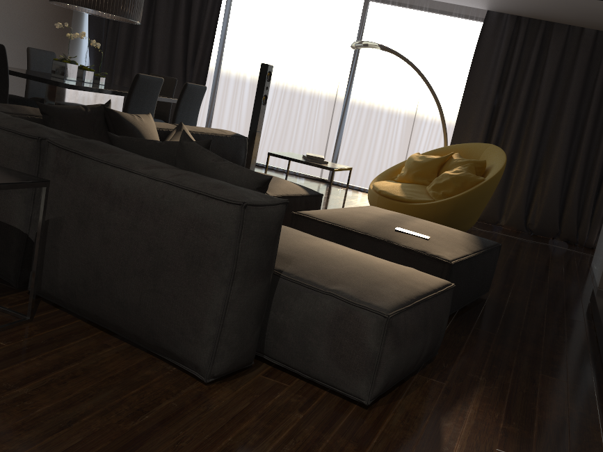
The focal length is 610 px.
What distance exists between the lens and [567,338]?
3520mm

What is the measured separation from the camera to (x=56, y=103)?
5804 millimetres

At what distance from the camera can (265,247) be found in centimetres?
220

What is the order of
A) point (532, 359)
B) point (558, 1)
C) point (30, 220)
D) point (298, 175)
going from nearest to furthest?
point (30, 220)
point (532, 359)
point (558, 1)
point (298, 175)

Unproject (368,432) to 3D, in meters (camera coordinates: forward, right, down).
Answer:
(2.10, 0.23, 0.71)

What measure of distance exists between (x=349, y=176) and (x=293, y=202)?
1138 millimetres

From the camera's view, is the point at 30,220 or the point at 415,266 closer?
the point at 30,220

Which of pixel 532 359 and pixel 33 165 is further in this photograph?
pixel 532 359

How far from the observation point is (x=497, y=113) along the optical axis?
23.7ft

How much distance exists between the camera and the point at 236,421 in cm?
203

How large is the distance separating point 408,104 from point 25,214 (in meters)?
5.93

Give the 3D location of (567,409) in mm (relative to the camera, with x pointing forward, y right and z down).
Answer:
(2537, 1145, 795)

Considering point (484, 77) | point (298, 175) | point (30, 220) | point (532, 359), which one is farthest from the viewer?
point (298, 175)

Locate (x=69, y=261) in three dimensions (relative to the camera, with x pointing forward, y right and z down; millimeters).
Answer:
(2510, -895, 139)

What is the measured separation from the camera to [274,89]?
843cm

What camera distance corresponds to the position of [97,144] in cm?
261

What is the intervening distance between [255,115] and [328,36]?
10.7ft

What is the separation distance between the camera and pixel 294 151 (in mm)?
8400

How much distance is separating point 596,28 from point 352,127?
3.22m

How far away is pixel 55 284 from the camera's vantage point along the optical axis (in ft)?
8.53

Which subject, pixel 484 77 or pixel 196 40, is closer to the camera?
pixel 484 77

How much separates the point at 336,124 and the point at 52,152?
19.4 feet

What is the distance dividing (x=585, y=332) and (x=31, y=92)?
585 cm
